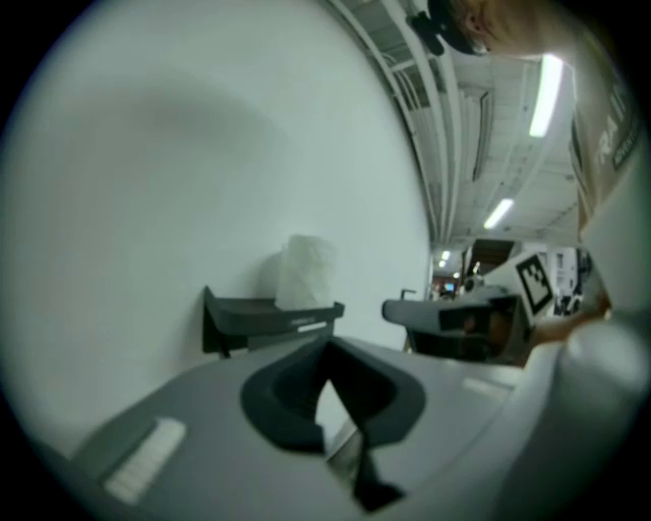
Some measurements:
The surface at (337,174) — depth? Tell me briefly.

Depth: 35.3 cm.

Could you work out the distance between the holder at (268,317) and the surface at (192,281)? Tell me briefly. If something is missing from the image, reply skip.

Approximately 11.3 cm.

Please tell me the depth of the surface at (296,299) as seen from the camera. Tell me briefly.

Estimated at 18.7 cm.

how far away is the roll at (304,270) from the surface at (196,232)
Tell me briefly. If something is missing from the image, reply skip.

Somewhere around 14.1 cm.

